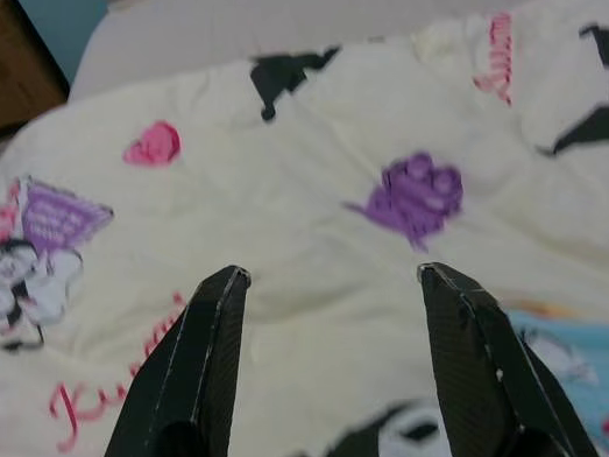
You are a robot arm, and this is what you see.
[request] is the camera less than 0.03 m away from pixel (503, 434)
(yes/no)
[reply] no
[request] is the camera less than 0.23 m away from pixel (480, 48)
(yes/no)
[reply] no
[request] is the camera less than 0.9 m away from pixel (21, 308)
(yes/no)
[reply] yes
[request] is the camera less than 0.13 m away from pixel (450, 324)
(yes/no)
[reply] yes
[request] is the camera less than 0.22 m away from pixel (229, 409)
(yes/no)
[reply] yes
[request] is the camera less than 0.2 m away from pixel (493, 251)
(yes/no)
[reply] no
